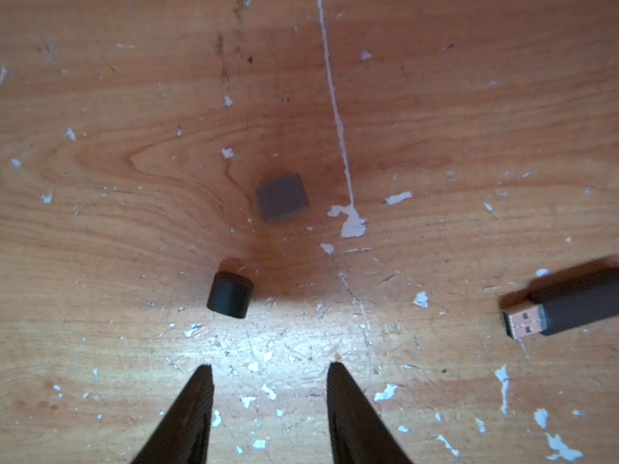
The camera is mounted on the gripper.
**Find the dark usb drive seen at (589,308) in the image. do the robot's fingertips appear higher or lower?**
Lower.

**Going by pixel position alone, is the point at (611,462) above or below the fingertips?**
Below.

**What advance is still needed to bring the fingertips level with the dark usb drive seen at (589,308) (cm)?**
~2.5 centimeters.

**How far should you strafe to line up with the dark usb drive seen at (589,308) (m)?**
0.129 meters right.

